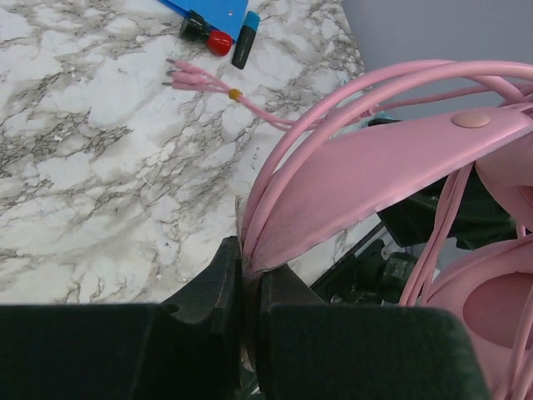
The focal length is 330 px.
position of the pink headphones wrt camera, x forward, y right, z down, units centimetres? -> (11.0, 0.8, 0.4)
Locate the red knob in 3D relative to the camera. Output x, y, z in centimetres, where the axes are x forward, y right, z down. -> (51.4, -7.9, -25.4)
